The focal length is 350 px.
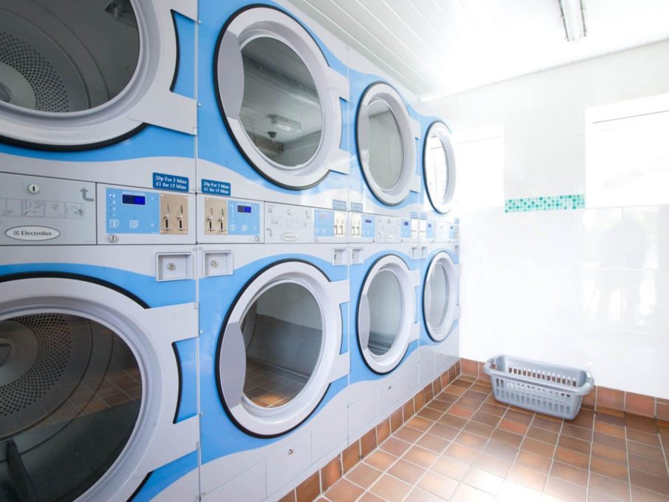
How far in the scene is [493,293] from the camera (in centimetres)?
306

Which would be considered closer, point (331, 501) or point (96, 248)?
point (96, 248)

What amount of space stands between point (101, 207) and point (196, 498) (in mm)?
988

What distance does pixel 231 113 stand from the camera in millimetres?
1257

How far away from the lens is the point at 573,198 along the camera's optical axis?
2733 millimetres

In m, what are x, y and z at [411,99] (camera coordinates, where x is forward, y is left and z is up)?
(2.49, -0.53, 1.06)

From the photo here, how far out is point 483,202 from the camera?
3.21 metres

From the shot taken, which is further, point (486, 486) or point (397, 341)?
point (397, 341)

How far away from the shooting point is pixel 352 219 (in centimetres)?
186

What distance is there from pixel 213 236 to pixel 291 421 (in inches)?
33.4

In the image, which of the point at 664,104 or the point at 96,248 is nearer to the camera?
the point at 96,248

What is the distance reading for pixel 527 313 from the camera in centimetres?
292

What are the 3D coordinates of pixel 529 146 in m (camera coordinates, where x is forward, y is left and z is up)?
(2.90, -1.55, 0.83)

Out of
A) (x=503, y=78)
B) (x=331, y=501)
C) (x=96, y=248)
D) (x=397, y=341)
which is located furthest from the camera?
(x=503, y=78)

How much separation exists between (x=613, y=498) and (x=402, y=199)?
1.83 meters

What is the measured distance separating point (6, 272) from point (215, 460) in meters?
0.88

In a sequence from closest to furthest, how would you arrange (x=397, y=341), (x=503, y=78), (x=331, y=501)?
1. (x=331, y=501)
2. (x=397, y=341)
3. (x=503, y=78)

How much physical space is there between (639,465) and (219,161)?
2.64m

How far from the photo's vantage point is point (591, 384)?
242 cm

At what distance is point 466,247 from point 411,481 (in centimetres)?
198

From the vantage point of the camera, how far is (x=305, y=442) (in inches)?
61.9

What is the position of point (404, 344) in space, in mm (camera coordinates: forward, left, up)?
(2342, -453, -610)

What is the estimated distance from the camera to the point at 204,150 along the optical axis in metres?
1.18
